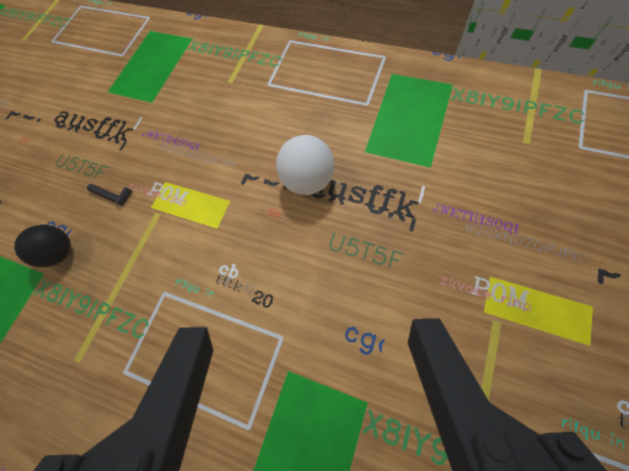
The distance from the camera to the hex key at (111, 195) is 13.5 in.
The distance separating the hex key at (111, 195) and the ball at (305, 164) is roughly 8.8 in.
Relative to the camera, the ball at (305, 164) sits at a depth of 11.0 in.
